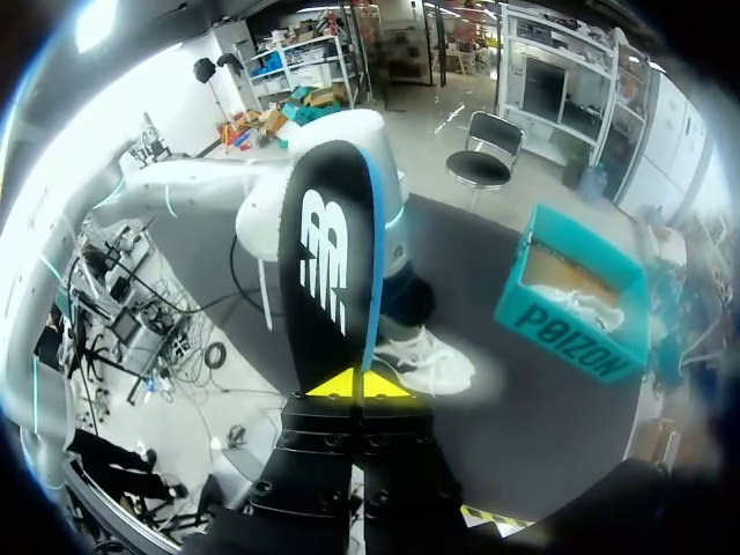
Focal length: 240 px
Depth-wise, of the surface at (191, 371) and the surface at (219, 137), the nearer is the surface at (191, 371).
The range from the camera to the surface at (220, 400) is 1.2 m.
The estimated depth of the surface at (259, 464) from the camera is 0.9 m.
Between the surface at (222, 149) and the surface at (519, 422), the object deeper in the scene is the surface at (222, 149).
The surface at (259, 464) and the surface at (191, 371) sit about 0.9 m from each other.
Measured point to point, the surface at (519, 422) and the surface at (219, 137) are 5.5 m apart.
The surface at (515, 137) appears at a camera distance of 1.0 m.
